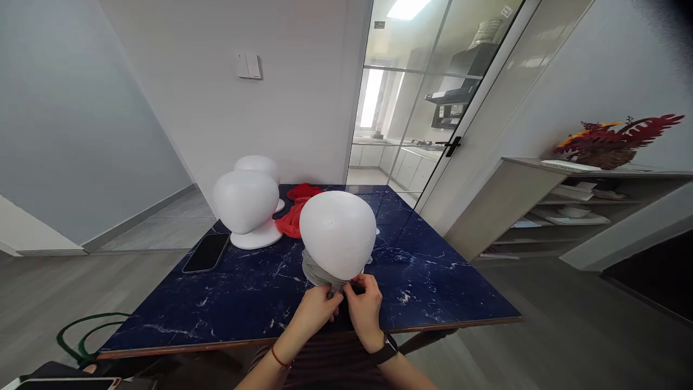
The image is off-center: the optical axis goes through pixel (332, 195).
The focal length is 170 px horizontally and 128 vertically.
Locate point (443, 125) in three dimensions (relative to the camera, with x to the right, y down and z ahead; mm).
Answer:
(2006, -1672, 3034)

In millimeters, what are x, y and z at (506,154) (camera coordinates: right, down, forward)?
(1034, -328, 999)

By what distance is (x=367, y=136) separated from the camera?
3248 millimetres

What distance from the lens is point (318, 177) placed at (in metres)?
0.928

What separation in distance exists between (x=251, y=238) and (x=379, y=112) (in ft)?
11.515

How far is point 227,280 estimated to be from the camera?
1.351 feet

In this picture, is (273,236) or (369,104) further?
(369,104)

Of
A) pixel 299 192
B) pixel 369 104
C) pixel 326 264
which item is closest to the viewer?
pixel 326 264

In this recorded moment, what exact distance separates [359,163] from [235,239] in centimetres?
305.7

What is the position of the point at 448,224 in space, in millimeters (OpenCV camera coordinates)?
(963, 320, 1398)

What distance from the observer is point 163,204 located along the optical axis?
6.697ft

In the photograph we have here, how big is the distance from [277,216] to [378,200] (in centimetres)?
46.8

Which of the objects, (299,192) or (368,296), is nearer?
(368,296)

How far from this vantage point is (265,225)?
0.499 m

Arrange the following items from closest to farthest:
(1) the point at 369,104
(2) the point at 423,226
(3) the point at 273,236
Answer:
(3) the point at 273,236 → (2) the point at 423,226 → (1) the point at 369,104

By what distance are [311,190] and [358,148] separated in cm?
254.9

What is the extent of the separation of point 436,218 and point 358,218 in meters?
1.432

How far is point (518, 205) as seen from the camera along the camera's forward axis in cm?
100.8

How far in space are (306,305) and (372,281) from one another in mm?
142

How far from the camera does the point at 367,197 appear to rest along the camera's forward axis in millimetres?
840

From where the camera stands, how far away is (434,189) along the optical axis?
1.386 m

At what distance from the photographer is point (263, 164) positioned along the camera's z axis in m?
0.551
